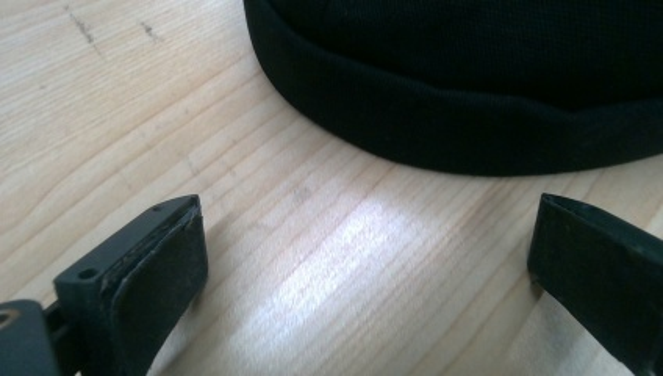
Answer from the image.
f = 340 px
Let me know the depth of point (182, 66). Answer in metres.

~0.14 metres

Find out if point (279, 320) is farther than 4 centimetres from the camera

yes

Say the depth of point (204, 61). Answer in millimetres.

~142 millimetres

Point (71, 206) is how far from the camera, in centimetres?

~11 centimetres

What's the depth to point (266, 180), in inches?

~5 inches

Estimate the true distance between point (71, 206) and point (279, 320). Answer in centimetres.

~8 centimetres

